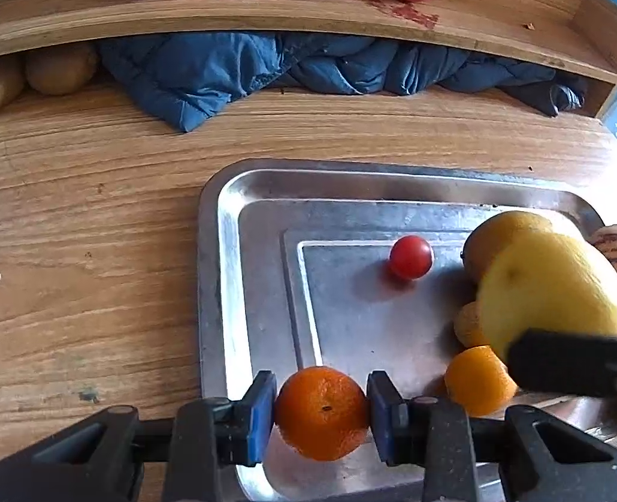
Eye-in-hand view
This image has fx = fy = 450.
Is the mandarin located at column 322, row 412 less than 21 cm from the camera? (Y/N)
Y
Is the tray located at column 222, row 243 set back farther from the camera than the shelf located at column 258, row 9? (Y/N)
N
Tell me how far into the scene the spot at column 48, row 240 sits, measured from the camera. Give it in cm. Round it.
22 cm
The spot at column 569, row 360 vs the tomato located at column 411, row 256, which is nearer the lens?
the spot at column 569, row 360
Distance of the spot at column 450, row 297 from the lens, in cm? Round it.
24 cm
Is the spot at column 438, row 382 more distant from the camera than 10 cm? (Y/N)
Y
Which of these is closer to the viewer: the spot at column 51, row 334 or the spot at column 408, row 338?
the spot at column 51, row 334
